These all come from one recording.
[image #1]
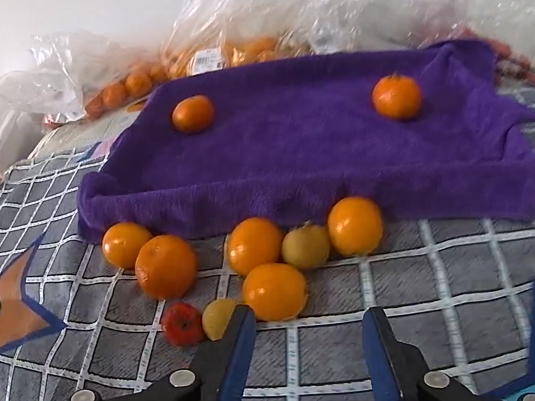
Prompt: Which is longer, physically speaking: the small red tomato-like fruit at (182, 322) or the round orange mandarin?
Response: The round orange mandarin.

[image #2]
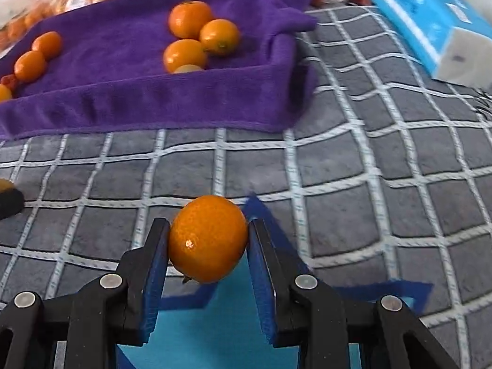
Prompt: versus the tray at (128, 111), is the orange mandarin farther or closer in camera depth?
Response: Closer.

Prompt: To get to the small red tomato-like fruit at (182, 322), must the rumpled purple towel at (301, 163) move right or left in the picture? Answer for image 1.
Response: Left.

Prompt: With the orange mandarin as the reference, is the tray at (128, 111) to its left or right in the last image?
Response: Left.

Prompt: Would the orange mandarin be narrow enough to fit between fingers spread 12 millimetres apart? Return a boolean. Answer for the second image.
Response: False

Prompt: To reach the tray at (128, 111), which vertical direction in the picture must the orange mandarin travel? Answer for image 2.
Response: Up.

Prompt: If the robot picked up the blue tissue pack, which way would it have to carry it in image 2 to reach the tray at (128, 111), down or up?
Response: Down.

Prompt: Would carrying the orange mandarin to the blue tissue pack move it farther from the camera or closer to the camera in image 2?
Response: Farther.

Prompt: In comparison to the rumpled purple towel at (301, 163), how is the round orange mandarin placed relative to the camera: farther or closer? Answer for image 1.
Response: Closer.

